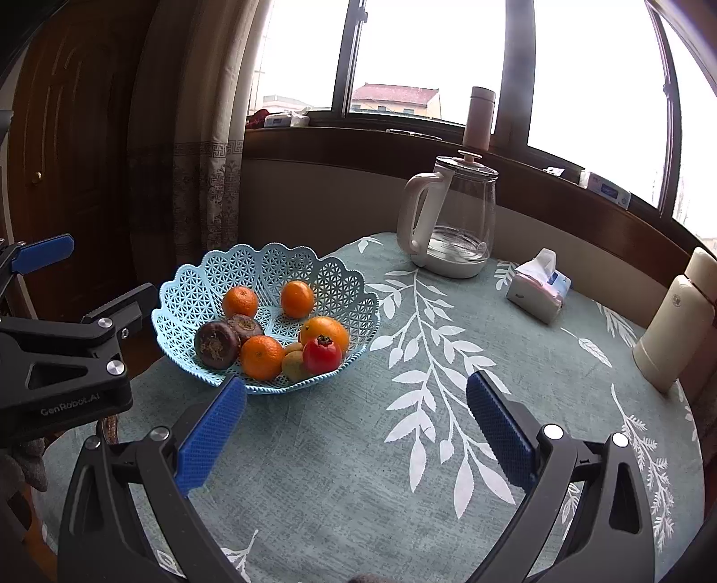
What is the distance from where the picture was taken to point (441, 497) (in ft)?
0.514

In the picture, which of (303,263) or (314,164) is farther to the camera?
(314,164)

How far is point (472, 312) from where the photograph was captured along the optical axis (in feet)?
1.162

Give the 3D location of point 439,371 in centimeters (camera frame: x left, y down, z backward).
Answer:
(-8.5, 7.8, -26.6)

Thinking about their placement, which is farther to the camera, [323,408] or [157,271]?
[157,271]

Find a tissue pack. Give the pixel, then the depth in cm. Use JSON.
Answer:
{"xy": [537, 287], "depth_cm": 35.9}

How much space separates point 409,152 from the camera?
0.598 metres

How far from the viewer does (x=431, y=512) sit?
146 millimetres

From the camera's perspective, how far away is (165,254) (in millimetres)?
1108

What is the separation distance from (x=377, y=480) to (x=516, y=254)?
0.582 metres

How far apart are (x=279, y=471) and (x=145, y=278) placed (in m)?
1.598

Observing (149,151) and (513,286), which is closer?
(513,286)

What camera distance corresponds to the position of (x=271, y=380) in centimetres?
21.8

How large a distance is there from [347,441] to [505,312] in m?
0.296

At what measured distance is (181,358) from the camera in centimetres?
18.4

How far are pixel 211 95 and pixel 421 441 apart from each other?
1074 millimetres

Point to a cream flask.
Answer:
(676, 323)

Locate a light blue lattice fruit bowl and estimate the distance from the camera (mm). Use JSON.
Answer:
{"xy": [340, 278], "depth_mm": 315}

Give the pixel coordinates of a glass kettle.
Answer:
[456,220]

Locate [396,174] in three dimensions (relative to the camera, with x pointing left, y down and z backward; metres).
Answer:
(-0.099, -0.303, -0.637)

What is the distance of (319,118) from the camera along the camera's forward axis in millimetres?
770
